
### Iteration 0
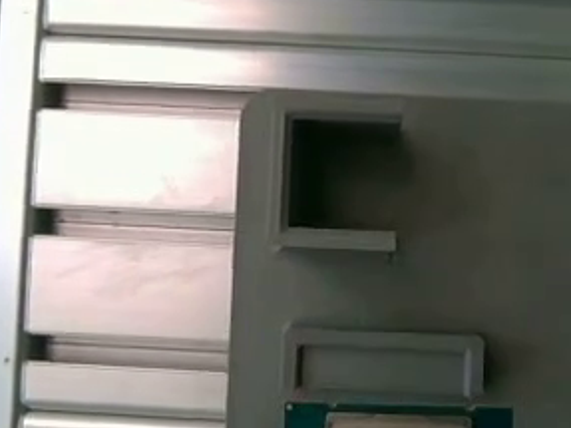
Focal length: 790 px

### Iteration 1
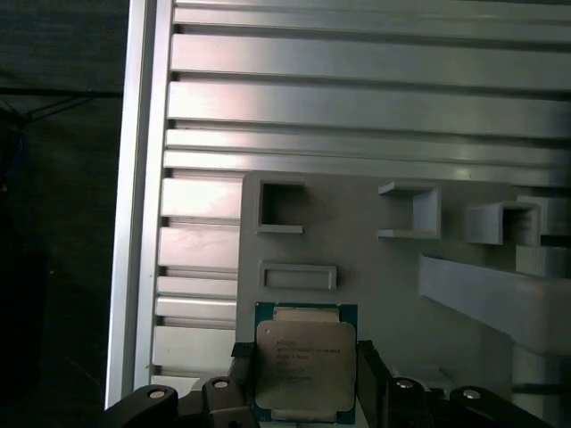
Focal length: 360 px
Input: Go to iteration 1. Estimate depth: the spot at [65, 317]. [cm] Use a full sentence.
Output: The spot at [65, 317] appears at a camera distance of 113.4 centimetres.

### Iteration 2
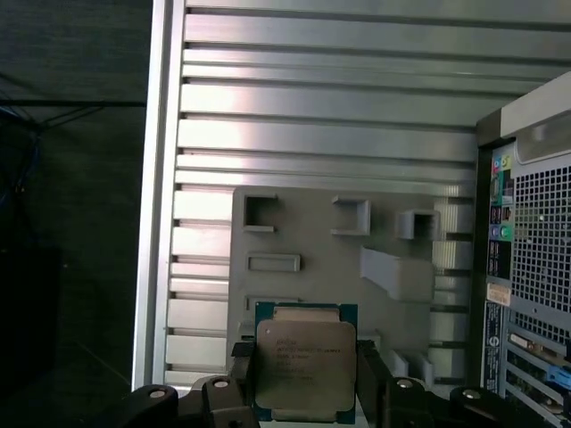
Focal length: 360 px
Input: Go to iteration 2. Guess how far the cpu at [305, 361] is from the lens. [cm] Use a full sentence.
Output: The estimated depth of the cpu at [305, 361] from the camera is 15.0 centimetres.
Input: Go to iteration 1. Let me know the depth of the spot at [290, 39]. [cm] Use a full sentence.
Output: The picture puts the spot at [290, 39] at a depth of 29.0 centimetres.

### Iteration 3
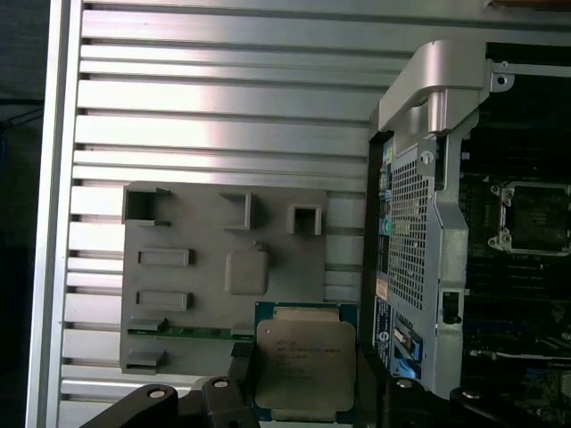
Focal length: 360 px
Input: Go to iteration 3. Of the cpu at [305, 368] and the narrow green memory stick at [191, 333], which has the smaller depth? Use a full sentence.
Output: Between the cpu at [305, 368] and the narrow green memory stick at [191, 333], the one that comes first in depth is the cpu.
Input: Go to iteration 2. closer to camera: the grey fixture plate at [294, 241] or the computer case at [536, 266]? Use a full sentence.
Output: Of the grey fixture plate at [294, 241] and the computer case at [536, 266], the camera is closer to the computer case.
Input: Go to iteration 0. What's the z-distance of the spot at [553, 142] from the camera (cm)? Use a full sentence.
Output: The distance between the lens and the spot at [553, 142] is 23.6 centimetres.
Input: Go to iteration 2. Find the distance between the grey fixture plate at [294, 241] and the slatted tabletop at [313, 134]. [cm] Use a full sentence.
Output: The distance separating the grey fixture plate at [294, 241] and the slatted tabletop at [313, 134] is roughly 11.9 centimetres.
